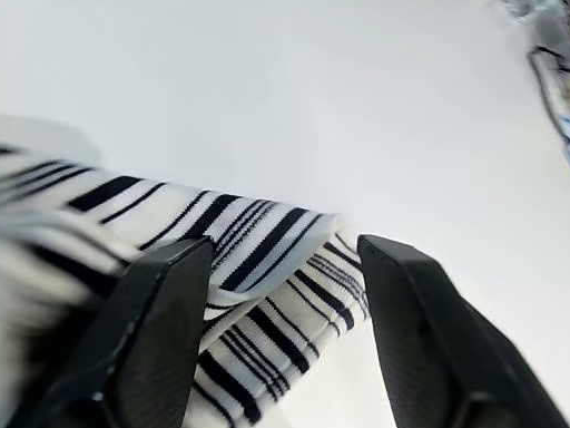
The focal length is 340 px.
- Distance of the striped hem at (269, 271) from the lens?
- 11.6 cm
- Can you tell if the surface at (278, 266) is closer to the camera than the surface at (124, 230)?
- no
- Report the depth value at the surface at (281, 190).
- 13.5 cm
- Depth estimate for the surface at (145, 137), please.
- 11.4 cm
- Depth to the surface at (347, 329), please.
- 12.2 cm
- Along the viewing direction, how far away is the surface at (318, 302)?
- 12.0 cm
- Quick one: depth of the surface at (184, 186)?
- 11.4 cm
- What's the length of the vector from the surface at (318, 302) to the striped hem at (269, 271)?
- 2.1 cm
